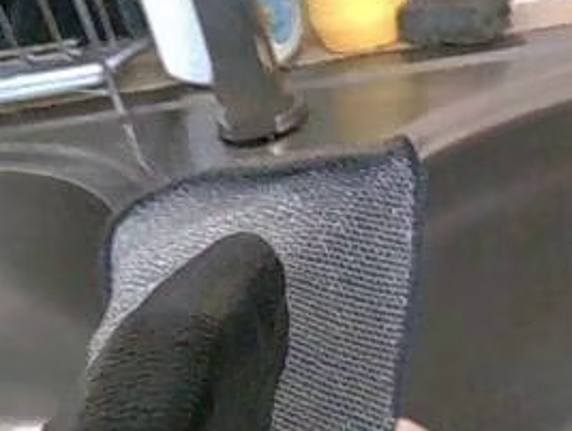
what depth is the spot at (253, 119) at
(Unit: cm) It's 32.7 cm away.
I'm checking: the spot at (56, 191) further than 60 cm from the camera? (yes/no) No
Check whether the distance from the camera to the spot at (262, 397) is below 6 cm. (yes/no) No
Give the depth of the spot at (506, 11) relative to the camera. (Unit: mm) I'd estimate 395 mm.
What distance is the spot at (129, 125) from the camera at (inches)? It's roughly 16.4 in from the lens.
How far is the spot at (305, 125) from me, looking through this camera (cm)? 34.7 cm, roughly.
